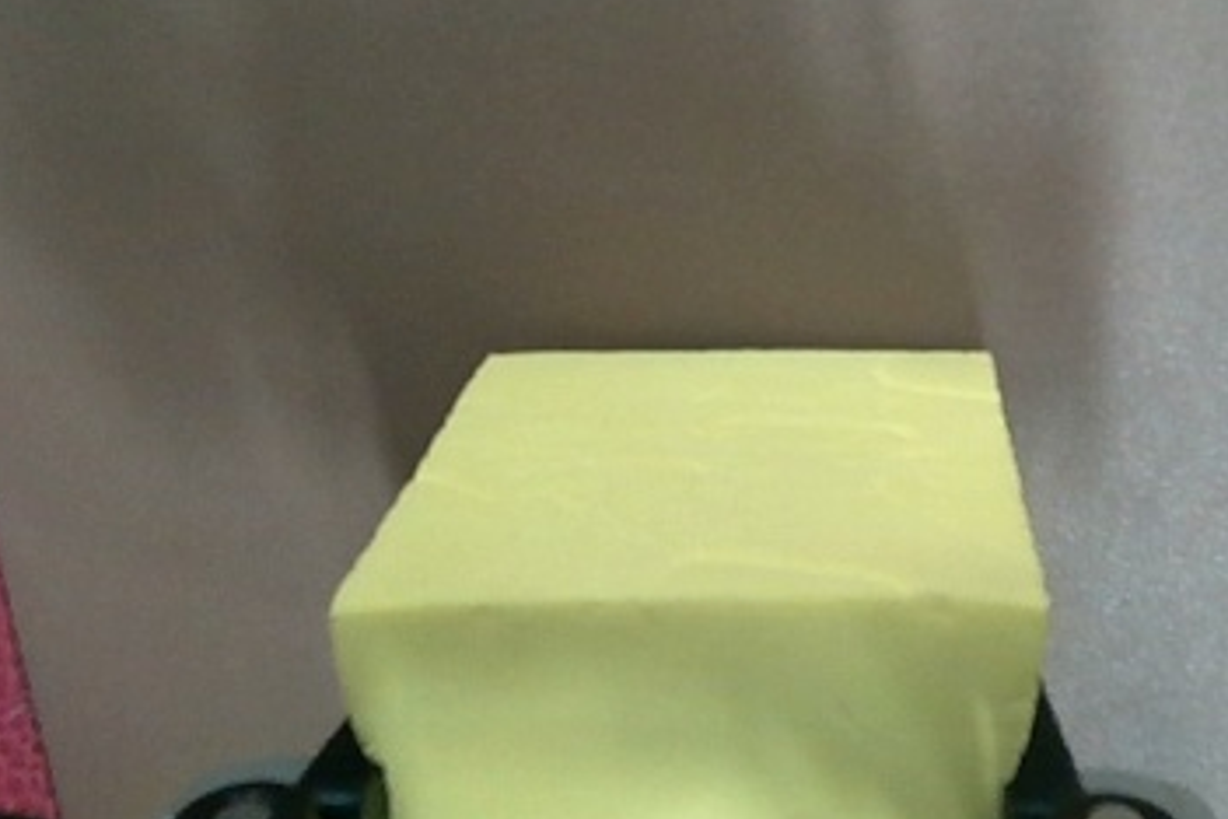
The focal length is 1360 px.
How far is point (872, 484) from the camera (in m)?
0.133
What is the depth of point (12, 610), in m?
0.191
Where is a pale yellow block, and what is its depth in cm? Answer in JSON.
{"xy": [690, 621], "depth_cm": 11.4}
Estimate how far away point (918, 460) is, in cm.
13.9
